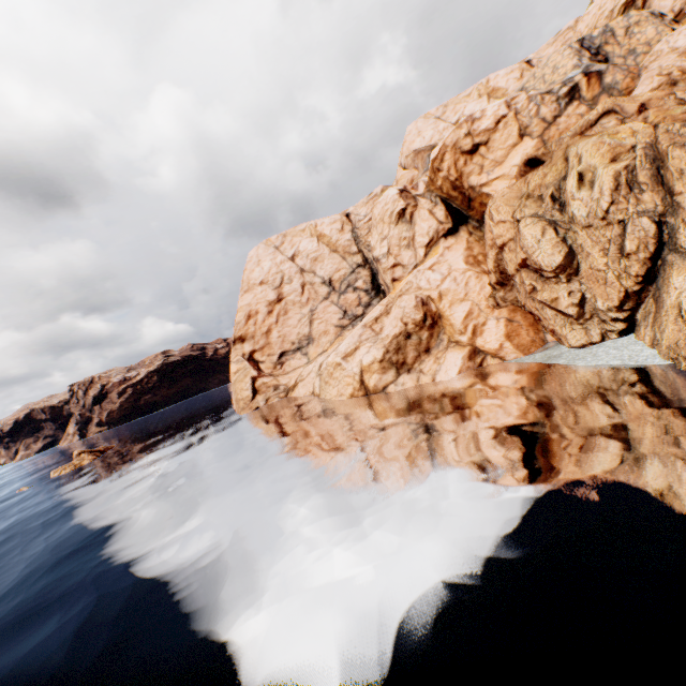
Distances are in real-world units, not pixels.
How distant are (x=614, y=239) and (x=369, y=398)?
22.7 m

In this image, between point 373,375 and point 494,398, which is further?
point 373,375

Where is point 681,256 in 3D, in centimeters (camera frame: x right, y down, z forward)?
(1929, -492, 1956)

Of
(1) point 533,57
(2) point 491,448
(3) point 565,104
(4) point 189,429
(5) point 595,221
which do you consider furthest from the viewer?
(1) point 533,57

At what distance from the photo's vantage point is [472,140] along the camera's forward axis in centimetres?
3984

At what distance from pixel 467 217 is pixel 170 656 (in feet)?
152

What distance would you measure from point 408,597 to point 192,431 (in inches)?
1804

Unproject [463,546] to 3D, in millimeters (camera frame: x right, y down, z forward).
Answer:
(4125, 6949, 11734)

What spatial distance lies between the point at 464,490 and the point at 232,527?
1237cm

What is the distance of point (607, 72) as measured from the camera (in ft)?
113

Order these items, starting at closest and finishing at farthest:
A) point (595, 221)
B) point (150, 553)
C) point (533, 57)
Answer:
point (150, 553)
point (595, 221)
point (533, 57)

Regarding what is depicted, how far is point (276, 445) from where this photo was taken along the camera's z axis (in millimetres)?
29797

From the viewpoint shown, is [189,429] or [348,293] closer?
[189,429]

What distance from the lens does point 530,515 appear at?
12070 mm

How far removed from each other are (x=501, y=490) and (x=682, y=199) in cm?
1976

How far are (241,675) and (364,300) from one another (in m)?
51.1

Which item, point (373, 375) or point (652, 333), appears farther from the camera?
point (373, 375)

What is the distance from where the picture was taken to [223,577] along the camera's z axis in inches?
578

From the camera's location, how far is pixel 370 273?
190ft

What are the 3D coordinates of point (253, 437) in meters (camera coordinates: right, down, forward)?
(-9.05, 9.59, 34.69)

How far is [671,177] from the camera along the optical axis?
20203mm

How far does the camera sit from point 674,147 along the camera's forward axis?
21.2 metres

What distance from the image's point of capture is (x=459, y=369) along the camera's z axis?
31.6m
